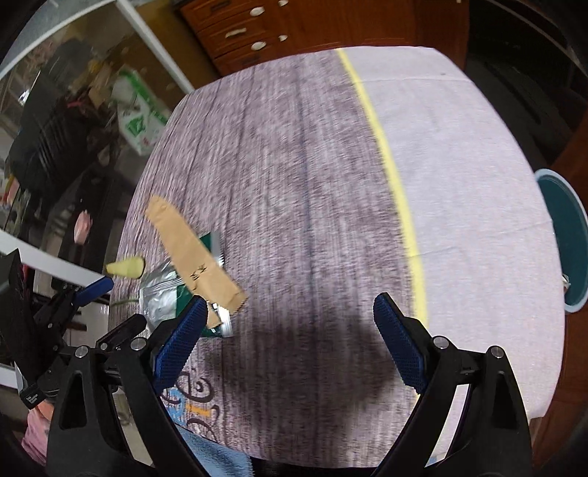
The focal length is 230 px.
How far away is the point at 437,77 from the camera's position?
0.751ft

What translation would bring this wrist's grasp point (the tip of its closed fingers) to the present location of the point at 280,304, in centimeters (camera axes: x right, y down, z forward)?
(-0.9, 2.0, 5.5)

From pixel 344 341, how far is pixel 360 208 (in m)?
0.114

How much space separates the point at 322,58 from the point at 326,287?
0.386 m

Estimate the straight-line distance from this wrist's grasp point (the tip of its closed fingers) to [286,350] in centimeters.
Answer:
6.9

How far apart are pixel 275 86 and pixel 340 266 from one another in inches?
11.89

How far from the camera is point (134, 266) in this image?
0.250 metres

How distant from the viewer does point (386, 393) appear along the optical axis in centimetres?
13.2

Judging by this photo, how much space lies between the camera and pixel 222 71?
1069 mm

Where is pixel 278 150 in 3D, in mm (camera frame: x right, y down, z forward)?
(-15, -99, 248)

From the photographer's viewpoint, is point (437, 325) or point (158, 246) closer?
point (437, 325)

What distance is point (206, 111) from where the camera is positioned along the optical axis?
0.342 metres

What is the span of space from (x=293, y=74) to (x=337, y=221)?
0.940 ft

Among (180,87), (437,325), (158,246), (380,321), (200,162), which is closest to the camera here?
(380,321)

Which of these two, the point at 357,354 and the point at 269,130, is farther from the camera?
the point at 269,130

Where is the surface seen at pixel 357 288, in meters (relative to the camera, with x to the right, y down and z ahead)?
(0.053, 0.041, 0.171)

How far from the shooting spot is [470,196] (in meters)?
0.165

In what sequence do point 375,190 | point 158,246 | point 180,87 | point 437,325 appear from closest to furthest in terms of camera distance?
point 437,325
point 375,190
point 158,246
point 180,87

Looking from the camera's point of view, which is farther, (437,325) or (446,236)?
(446,236)

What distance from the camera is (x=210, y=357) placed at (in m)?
0.183

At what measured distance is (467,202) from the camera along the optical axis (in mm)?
164

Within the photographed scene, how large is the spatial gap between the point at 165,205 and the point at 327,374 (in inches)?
10.46

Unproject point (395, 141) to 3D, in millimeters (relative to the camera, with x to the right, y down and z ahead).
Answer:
(112, -103, 209)

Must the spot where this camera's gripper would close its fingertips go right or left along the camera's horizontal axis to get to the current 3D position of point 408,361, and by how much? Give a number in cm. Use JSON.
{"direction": "right", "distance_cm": 4.4}

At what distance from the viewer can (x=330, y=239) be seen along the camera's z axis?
19.2 cm

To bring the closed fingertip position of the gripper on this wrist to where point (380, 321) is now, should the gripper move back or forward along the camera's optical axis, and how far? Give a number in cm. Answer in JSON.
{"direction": "back", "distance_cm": 2.8}

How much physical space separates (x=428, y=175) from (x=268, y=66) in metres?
0.356
